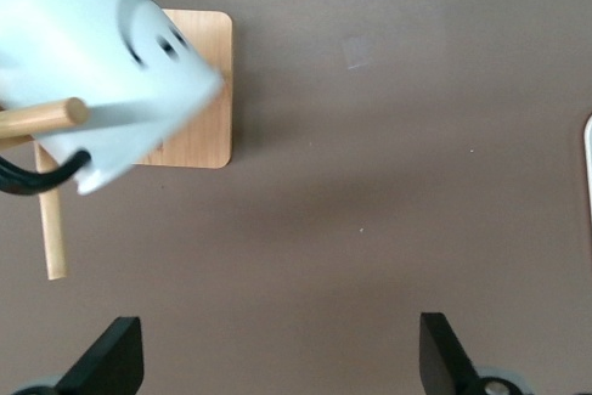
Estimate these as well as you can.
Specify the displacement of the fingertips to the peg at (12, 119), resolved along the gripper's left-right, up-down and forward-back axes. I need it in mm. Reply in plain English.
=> Head 98 millimetres left, 72 millimetres up and 11 millimetres forward.
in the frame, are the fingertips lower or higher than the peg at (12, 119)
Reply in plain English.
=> The fingertips are lower in the frame.
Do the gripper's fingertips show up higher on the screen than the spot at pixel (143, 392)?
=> Yes.
